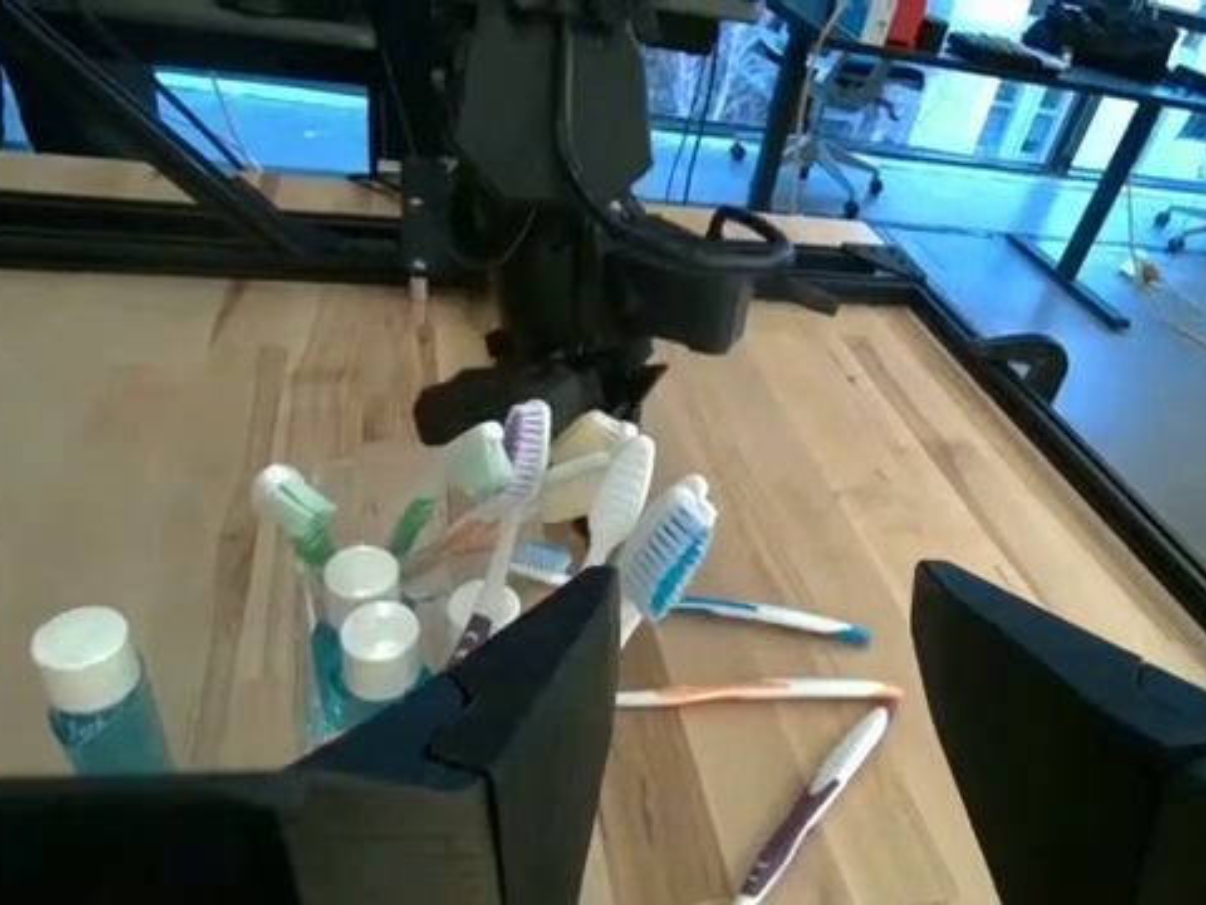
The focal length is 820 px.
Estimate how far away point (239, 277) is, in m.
0.54
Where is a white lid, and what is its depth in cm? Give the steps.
Pixel: (86, 657)
Edge pixels: (69, 611), (102, 708)
Apparent size = √((102 − 69)² + (708 − 611)²) = 102 px
True size ≈ 2.9 cm
Distance from the camera = focal length × true size ÷ apparent size = 820 × 2.9 ÷ 102 = 23.3 cm
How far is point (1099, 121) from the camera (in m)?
3.84
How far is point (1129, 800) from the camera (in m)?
0.06
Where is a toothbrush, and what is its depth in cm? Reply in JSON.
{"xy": [767, 690], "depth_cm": 36.4}
